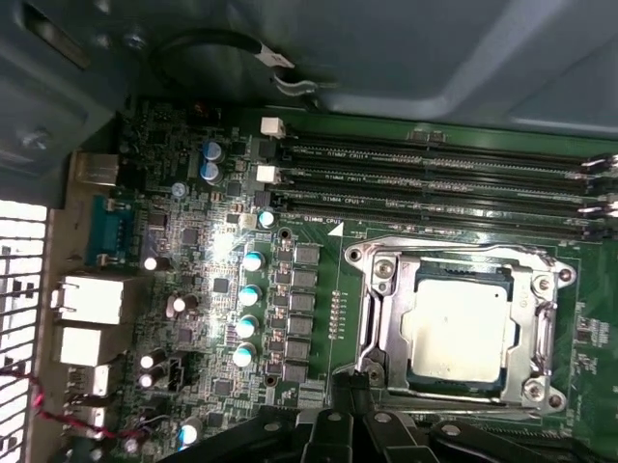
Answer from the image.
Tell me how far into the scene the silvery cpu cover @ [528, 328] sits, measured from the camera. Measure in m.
0.163 metres, roughly.

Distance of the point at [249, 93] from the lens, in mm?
Maybe 164 millimetres.

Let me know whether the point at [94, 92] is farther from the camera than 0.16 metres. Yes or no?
no

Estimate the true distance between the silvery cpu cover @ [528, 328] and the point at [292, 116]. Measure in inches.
That's roughly 5.5 inches.

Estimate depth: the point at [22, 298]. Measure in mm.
Looks like 132 millimetres.

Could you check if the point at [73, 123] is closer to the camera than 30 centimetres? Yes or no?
yes

